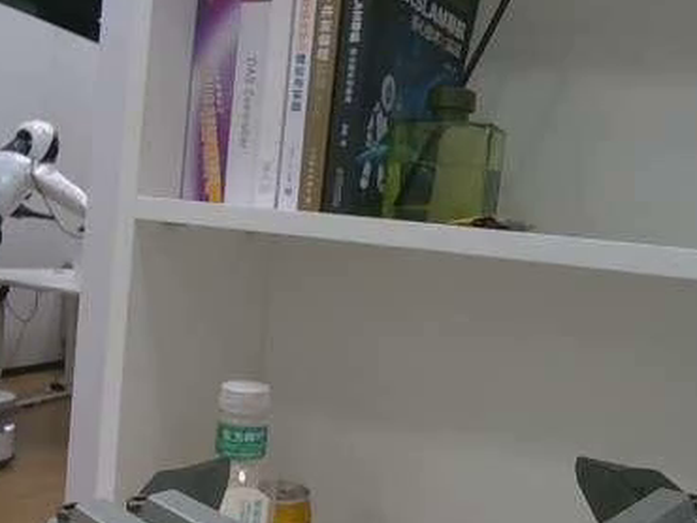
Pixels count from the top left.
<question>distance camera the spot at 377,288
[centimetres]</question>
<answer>77.1 centimetres</answer>
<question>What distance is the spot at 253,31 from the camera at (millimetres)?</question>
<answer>622 millimetres</answer>
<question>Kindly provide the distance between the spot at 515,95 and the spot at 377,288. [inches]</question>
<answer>9.3 inches</answer>
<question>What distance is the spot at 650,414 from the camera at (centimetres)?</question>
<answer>67.2 centimetres</answer>
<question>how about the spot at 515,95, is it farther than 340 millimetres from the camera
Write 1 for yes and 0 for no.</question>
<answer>1</answer>
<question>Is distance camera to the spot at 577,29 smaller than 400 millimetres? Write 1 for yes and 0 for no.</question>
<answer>0</answer>
